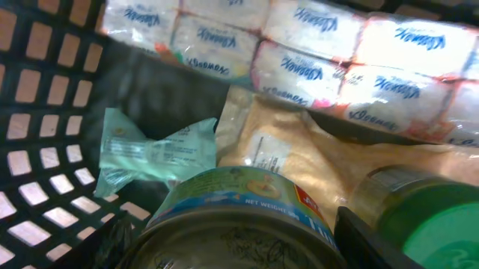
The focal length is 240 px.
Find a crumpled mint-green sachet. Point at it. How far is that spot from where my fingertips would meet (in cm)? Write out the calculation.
Where the fingertips would meet: at (236, 222), depth ≈ 9.5 cm
Crumpled mint-green sachet: at (150, 152), depth ≈ 18.9 cm
Forward = object depth - fingertip depth = 18.9 - 9.5 = 9.4 cm
Right of the fingertips ≈ -6.8 cm
Down from the fingertips ≈ -2.0 cm
Distance = sqrt(forward^2 + right^2 + down^2) = sqrt(9.4^2 + (-6.8)^2 + (-2.0)^2) = 11.8 cm
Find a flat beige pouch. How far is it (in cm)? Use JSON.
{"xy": [284, 156], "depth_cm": 19.5}
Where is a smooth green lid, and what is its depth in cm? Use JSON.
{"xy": [433, 232], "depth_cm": 9.9}
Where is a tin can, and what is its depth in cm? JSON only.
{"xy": [239, 217], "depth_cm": 6.4}
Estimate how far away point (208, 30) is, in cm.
14.9
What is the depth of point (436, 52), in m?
0.126
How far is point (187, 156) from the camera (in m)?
0.192
